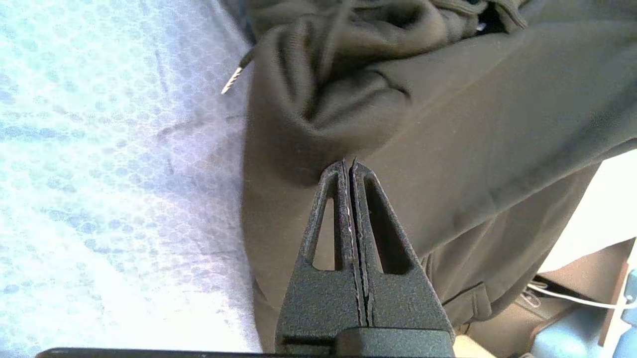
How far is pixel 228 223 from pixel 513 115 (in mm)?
257

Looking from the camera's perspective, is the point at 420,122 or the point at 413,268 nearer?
the point at 413,268

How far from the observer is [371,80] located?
16.9 centimetres

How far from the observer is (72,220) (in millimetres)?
161

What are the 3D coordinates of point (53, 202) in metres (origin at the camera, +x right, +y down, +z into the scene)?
(-0.131, 0.010, 0.154)

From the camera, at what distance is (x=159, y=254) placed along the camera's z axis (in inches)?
7.57

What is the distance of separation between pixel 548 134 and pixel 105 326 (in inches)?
15.22

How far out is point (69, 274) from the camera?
167 millimetres

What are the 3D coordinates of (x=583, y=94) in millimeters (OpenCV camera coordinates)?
(247, -81, 297)

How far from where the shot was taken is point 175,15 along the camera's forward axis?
0.15m

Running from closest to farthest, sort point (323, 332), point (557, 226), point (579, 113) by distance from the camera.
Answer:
point (323, 332)
point (579, 113)
point (557, 226)

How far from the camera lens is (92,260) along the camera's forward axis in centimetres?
17.1

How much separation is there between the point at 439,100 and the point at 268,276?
0.17 meters

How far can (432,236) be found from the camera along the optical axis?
0.31 meters

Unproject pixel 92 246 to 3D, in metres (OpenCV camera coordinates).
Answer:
(-0.122, 0.035, 0.170)

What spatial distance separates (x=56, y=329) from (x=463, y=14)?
304 mm

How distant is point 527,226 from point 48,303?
0.47m

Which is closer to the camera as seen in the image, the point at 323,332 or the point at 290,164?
the point at 323,332

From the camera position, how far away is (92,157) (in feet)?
0.51

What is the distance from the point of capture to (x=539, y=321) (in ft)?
4.46

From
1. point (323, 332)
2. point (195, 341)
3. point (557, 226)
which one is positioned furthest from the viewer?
point (557, 226)

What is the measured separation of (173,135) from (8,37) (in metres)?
0.07

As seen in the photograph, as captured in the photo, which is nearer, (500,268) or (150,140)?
(150,140)
